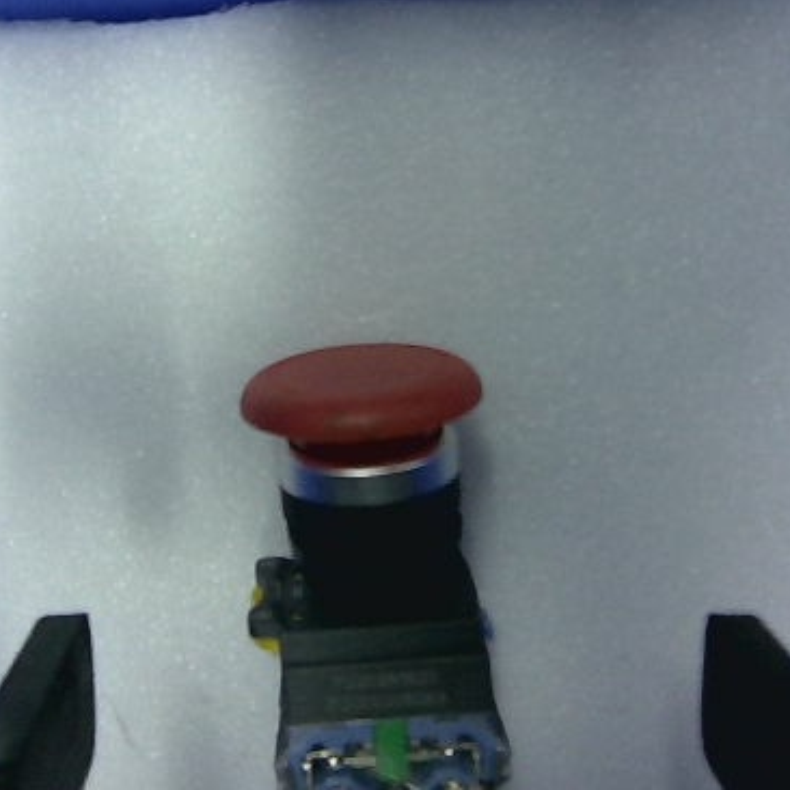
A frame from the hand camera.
Operator: Operator question: is the red-capped button to the gripper's left in this view?
Robot: Yes
Operator: Identify whether the end effector should move up or down in the wrist image to point at the red-capped button.
Robot: up
